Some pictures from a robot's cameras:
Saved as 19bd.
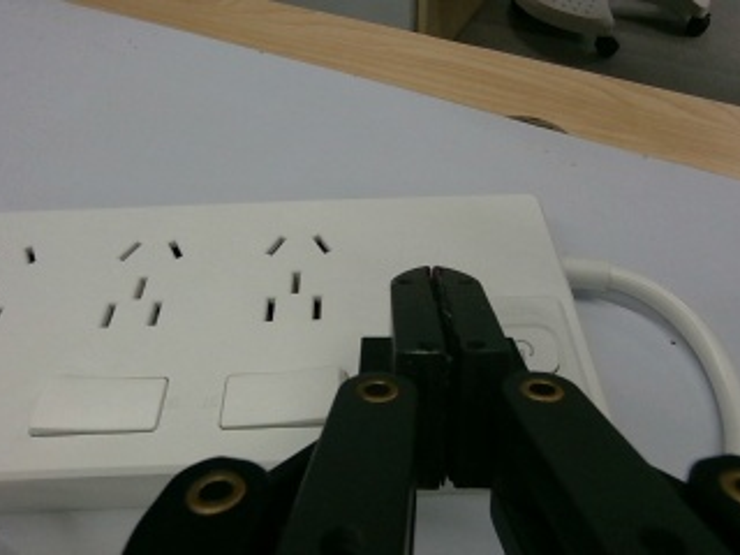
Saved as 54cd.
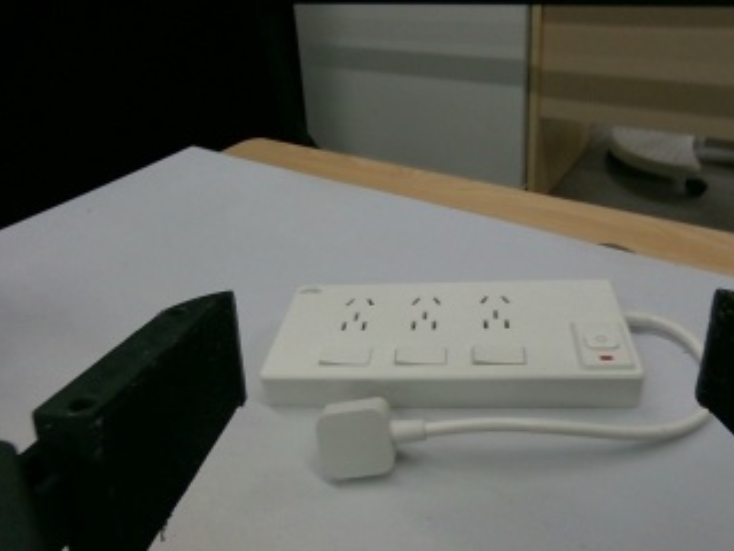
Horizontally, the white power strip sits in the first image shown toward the left.
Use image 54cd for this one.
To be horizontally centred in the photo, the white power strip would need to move left.
